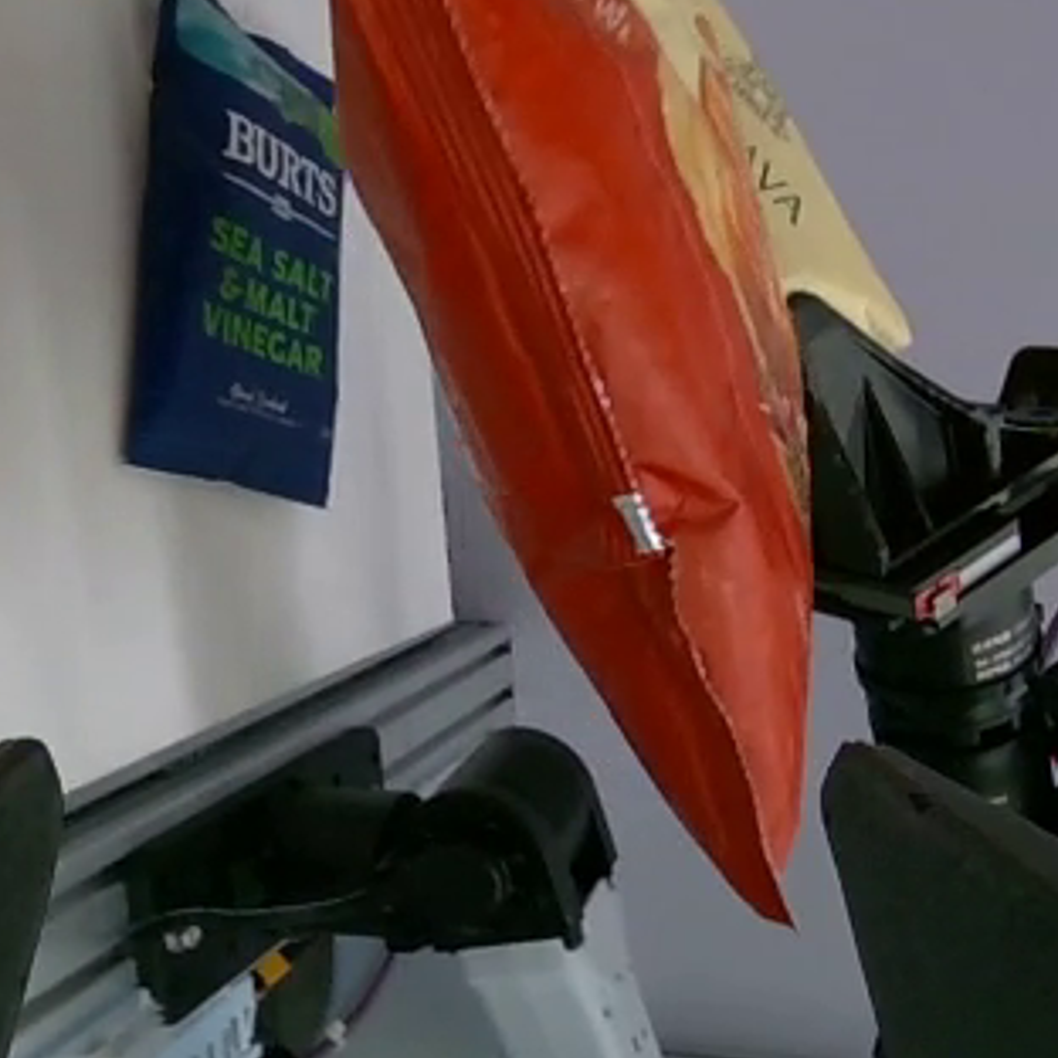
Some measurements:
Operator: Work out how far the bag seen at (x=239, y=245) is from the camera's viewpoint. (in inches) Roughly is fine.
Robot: 20 in.
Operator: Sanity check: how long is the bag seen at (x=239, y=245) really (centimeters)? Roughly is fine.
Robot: 18 cm.
